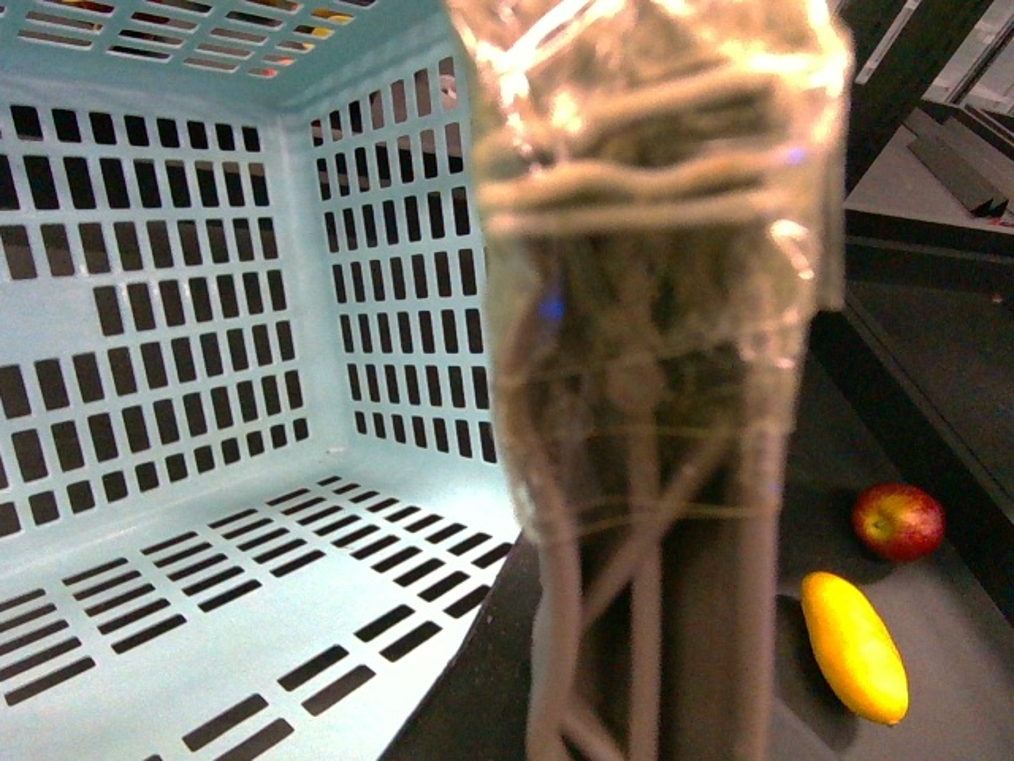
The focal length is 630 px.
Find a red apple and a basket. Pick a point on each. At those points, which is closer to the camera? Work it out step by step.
Red apple: at (895, 519), depth ≈ 63.5 cm
Basket: at (259, 527), depth ≈ 31.0 cm
Depths: 31.0 < 63.5
Closer to the camera: basket
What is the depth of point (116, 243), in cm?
28.3
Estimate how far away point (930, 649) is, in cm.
59.3
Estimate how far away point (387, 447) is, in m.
0.36
